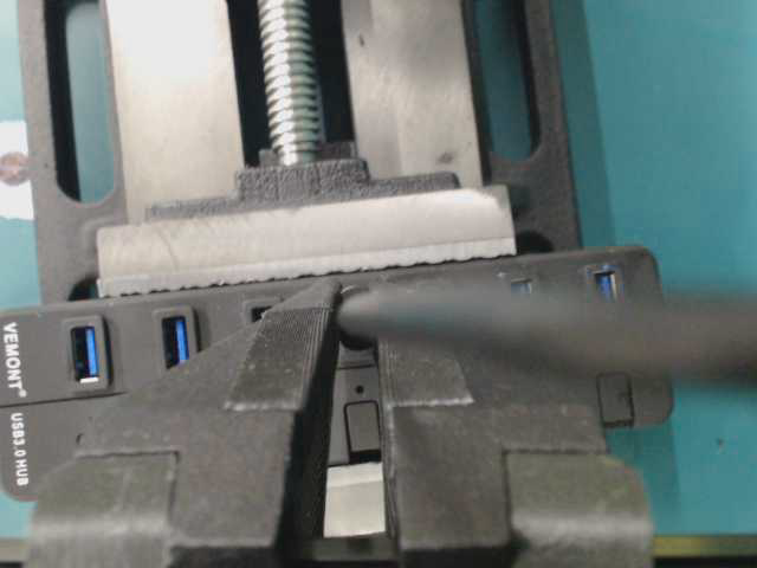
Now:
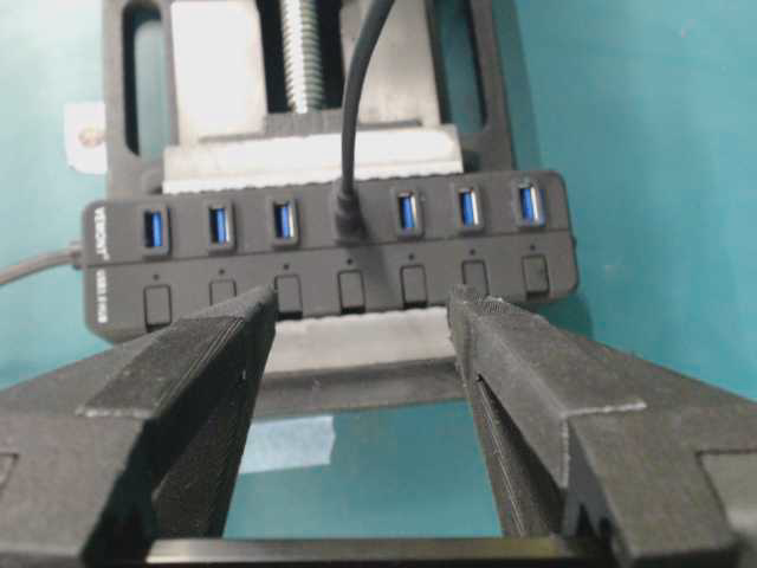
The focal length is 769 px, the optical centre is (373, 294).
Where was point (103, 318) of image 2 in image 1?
[24, 480]
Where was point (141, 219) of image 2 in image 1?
[68, 338]
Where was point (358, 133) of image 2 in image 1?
[370, 197]
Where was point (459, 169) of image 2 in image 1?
[511, 249]
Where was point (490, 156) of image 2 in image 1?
[544, 198]
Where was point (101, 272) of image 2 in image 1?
[16, 415]
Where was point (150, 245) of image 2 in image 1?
[83, 373]
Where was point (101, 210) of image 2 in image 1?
[12, 326]
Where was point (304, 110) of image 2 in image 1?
[293, 159]
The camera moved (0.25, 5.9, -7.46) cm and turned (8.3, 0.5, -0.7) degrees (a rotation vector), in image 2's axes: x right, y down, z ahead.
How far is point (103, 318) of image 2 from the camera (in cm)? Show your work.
Match in image 1: (24, 480)
Lens distortion: small
Without the rotation = (24, 480) rotated by (-8.3, -0.5, 0.7) degrees = (-4, 599)
Shift in y = 599 - 318 = 281 px
Pixels from centre = 599 - 294 = 305 px
Depth = (focal length * move down - pixels from centre * move ahead) / shift = (769 * 5.9 - 305 * (-7.46)) / 281 = (4537.1 - (-2275.3)) / 281 = 6812.4 / 281 = 24.2 cm
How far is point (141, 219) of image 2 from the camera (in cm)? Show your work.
Match in image 1: (68, 338)
Lens distortion: small
Without the rotation = (68, 338) rotated by (-8.3, -0.5, 0.7) degrees = (53, 448)
Shift in y = 448 - 219 = 229 px
Pixels from centre = 448 - 294 = 154 px
Depth = (focal length * move down - pixels from centre * move ahead) / shift = (769 * 5.9 - 154 * (-7.46)) / 229 = (4537.1 - (-1148.84)) / 229 = 5685.94 / 229 = 24.8 cm
